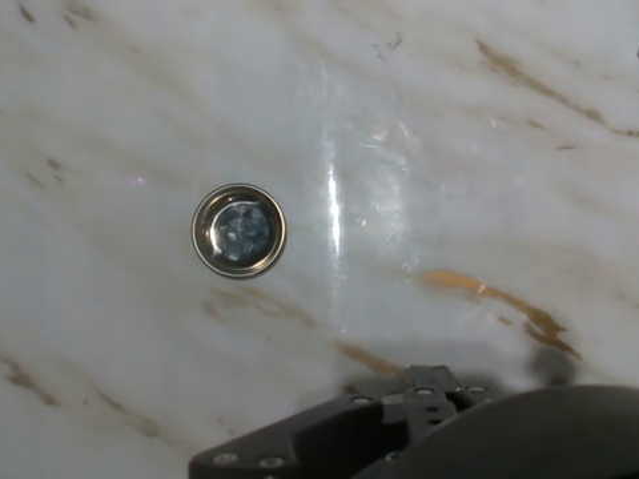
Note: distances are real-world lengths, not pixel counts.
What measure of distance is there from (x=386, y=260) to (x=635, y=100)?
0.191 meters

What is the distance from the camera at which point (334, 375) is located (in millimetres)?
389

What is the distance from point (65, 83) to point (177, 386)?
0.219 metres

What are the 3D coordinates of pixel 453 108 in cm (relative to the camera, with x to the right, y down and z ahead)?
(8.8, -8.6, 39.7)

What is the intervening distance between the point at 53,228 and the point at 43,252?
0.69 inches

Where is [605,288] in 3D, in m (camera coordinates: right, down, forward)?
(0.182, 0.031, 0.382)

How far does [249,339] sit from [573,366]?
0.207 meters

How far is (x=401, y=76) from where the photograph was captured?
400 millimetres

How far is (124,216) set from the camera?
406mm

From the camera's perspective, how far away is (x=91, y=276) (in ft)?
1.326

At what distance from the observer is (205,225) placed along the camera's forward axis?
400 millimetres

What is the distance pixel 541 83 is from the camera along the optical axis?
394mm

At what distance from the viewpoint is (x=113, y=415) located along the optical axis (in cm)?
39.7

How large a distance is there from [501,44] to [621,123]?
92 mm

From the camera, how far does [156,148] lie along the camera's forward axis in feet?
1.337

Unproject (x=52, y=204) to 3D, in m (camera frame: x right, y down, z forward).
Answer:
(-0.180, -0.024, 0.409)

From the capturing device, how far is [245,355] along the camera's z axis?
1.292 ft

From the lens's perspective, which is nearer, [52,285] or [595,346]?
[595,346]

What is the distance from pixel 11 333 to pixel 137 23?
22.6cm
